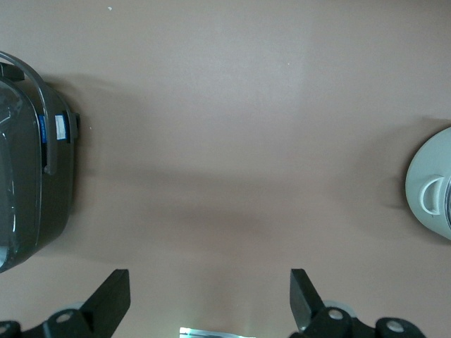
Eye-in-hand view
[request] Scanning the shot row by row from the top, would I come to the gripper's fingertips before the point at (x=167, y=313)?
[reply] Yes.
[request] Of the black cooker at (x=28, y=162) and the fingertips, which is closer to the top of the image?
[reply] The black cooker at (x=28, y=162) is nearer the top of the image than the fingertips.
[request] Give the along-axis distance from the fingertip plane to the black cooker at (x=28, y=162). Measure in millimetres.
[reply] 289 mm ahead.
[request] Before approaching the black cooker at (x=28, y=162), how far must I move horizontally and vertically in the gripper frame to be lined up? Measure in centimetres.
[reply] Shift 32.0 cm to the left and 5.3 cm up.
